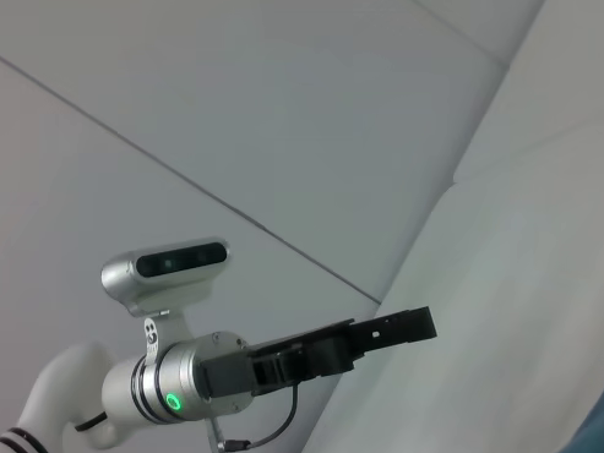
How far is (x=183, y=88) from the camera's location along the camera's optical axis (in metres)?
0.924

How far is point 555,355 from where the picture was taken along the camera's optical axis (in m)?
0.529

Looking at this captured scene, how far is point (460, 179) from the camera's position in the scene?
0.948 meters

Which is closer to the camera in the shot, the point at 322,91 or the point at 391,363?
the point at 391,363

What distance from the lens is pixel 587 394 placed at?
0.472 m

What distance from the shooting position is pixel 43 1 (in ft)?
2.916

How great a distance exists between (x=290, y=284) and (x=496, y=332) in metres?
0.359

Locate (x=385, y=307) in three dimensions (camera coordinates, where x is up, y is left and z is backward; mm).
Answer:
(-101, -103, -914)

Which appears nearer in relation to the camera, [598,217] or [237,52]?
[598,217]

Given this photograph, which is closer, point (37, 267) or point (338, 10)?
point (37, 267)

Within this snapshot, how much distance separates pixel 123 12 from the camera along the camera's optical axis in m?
0.913

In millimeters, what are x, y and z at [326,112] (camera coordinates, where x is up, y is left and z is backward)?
(150, -32, -983)

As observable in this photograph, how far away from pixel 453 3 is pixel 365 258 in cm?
38.8

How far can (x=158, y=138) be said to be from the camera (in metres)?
0.907

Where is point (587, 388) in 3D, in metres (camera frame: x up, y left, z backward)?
(-0.103, -0.180, -0.475)

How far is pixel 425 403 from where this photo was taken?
673 millimetres

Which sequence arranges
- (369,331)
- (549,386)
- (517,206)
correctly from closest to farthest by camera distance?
1. (369,331)
2. (549,386)
3. (517,206)

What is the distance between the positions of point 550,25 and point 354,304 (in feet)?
1.430

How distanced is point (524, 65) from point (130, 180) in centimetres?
51.9

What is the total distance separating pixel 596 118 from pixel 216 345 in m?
0.423

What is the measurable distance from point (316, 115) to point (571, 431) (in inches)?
23.58

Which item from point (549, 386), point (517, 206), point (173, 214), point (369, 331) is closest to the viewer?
point (369, 331)

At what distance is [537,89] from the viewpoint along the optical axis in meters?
0.882
